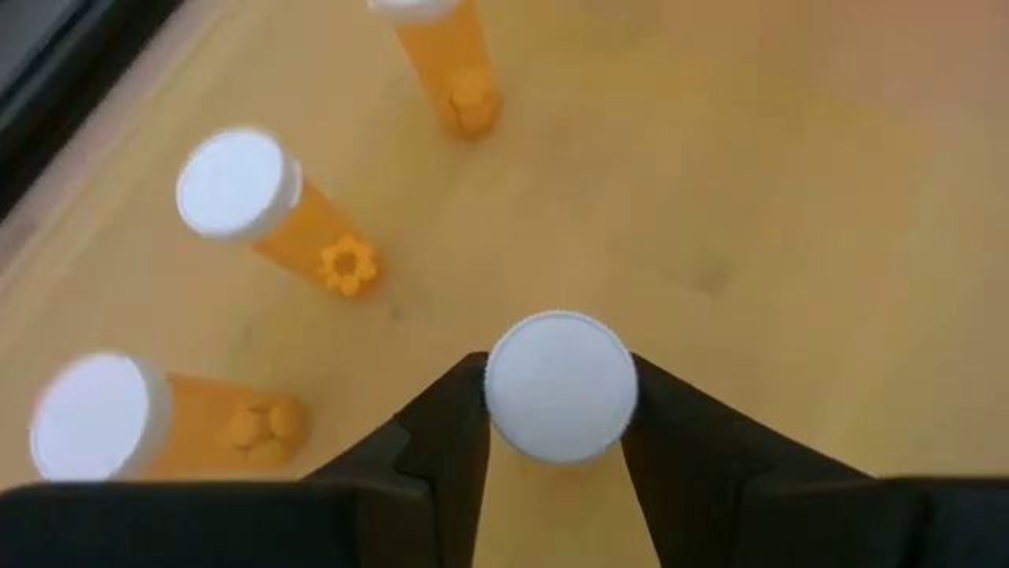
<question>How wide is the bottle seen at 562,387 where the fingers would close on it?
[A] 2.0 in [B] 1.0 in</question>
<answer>B</answer>
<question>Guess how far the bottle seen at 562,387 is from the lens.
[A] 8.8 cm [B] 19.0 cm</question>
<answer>A</answer>
